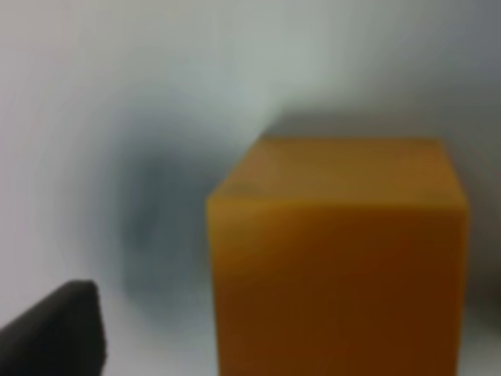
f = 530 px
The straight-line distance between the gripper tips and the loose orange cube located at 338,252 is 4 centimeters.
